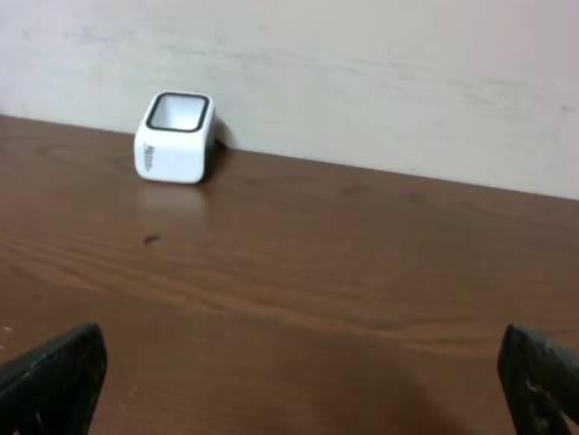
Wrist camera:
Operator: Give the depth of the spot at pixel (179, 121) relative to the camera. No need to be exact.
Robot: 52 cm
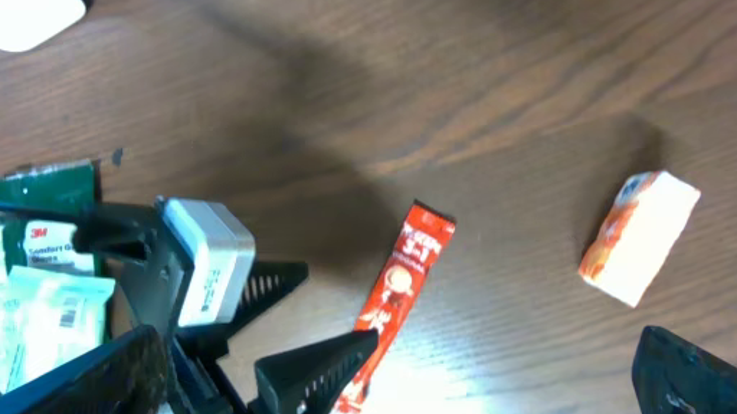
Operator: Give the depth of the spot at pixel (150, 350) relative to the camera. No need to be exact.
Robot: 9 cm
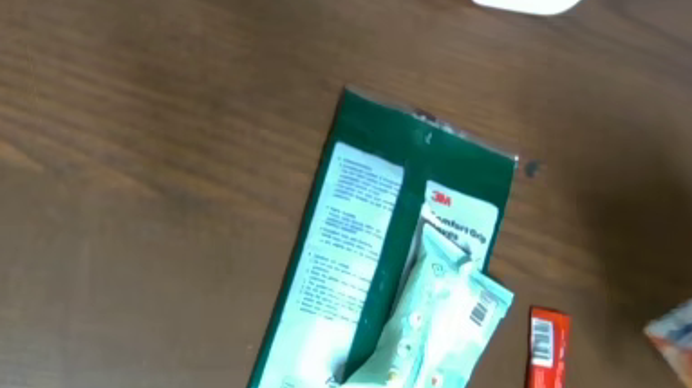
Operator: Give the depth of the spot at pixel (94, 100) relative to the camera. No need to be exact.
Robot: 36 cm
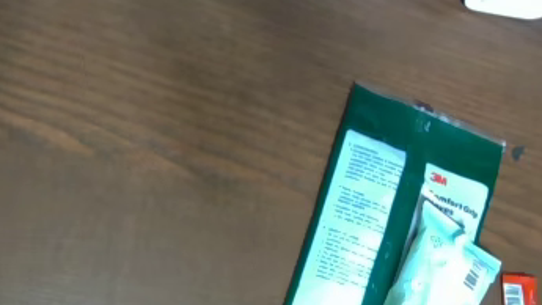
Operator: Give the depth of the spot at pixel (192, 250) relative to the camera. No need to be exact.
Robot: 37 cm
